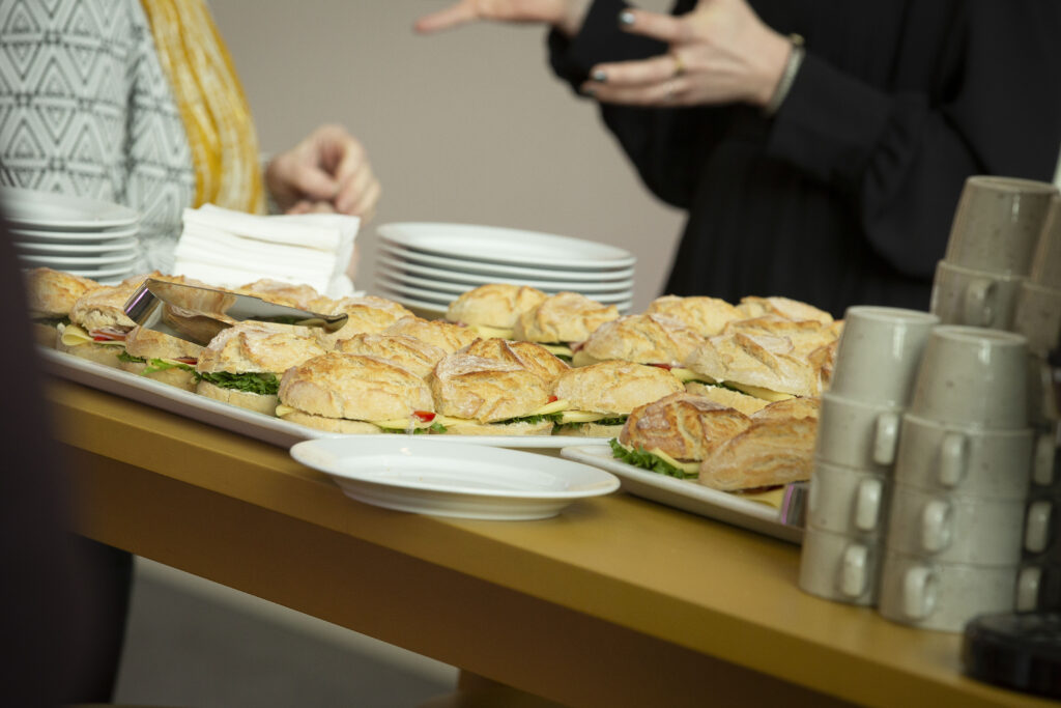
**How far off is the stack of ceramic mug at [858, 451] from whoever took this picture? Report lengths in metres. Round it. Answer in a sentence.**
The camera is 1.2 meters from the stack of ceramic mug at [858, 451].

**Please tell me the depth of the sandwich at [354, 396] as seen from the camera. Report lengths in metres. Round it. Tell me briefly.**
About 1.5 meters.

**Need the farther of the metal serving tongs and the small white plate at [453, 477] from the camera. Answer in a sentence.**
The metal serving tongs is the farther one.

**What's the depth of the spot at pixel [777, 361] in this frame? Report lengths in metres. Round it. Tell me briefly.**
About 1.7 meters.

